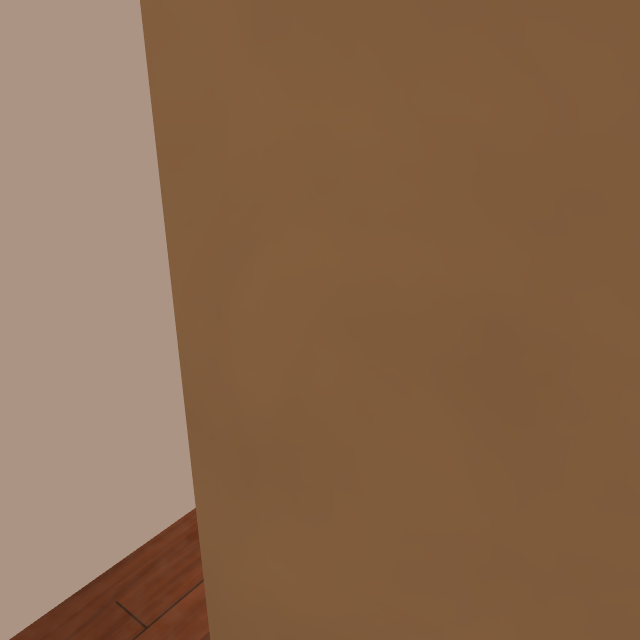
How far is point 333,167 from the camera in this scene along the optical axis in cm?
43.3

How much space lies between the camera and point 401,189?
15.83 inches

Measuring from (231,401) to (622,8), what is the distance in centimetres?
48.1

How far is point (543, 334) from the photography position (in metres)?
0.370

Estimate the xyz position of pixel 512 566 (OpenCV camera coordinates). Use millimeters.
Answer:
(155, 199, 441)

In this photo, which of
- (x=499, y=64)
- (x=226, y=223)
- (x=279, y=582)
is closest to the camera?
(x=499, y=64)

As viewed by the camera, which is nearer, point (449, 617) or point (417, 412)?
point (417, 412)

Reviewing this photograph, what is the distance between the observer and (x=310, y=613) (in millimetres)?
633

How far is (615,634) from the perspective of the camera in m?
0.403

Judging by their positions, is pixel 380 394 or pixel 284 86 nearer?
pixel 284 86

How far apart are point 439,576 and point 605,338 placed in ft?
0.899

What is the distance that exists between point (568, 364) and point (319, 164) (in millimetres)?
239

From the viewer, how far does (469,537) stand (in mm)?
459

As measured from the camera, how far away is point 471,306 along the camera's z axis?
1.298 ft

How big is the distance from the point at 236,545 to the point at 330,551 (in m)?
0.165

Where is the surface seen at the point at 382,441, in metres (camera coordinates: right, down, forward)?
(0.056, 0.108, 0.487)

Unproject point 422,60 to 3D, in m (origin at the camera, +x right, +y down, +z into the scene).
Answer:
(0.068, -0.173, 0.365)

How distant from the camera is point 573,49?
1.019 ft

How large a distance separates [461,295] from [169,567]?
1.427m

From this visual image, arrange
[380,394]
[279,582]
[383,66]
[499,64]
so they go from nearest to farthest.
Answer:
[499,64] < [383,66] < [380,394] < [279,582]

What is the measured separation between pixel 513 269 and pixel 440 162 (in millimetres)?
89

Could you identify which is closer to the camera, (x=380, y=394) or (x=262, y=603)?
(x=380, y=394)

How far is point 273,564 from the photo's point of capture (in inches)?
25.59
